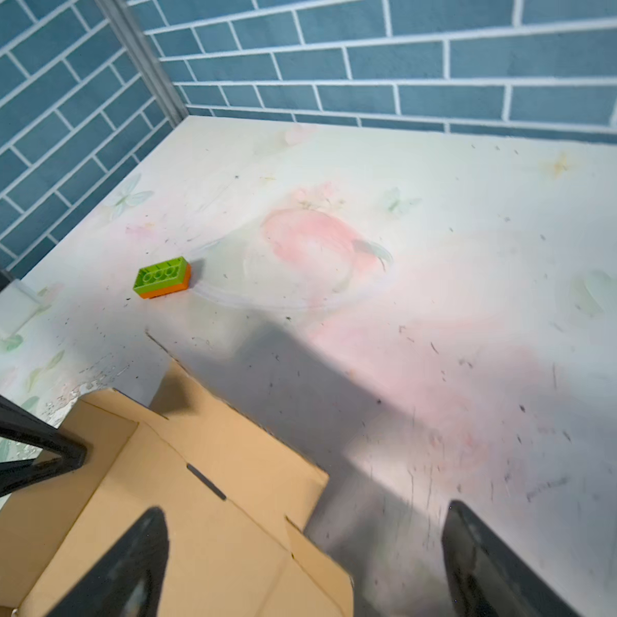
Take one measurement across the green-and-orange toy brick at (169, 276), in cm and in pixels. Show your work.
True size ≈ 7.6 cm
Edges: (134, 286), (191, 270)
Size in pixels = √((191 − 134)² + (286 − 270)²) = 59 px
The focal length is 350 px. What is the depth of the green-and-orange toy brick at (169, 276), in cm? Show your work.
Depth = focal length × true size / size in pixels = 350 × 7.6 / 59 = 45.1 cm
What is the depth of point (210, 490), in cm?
26.5
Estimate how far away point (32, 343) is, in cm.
47.6
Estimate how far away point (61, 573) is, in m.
0.264
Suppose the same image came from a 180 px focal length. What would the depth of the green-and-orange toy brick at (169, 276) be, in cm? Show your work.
Depth = focal length × true size / size in pixels = 180 × 7.6 / 59 = 23.2 cm
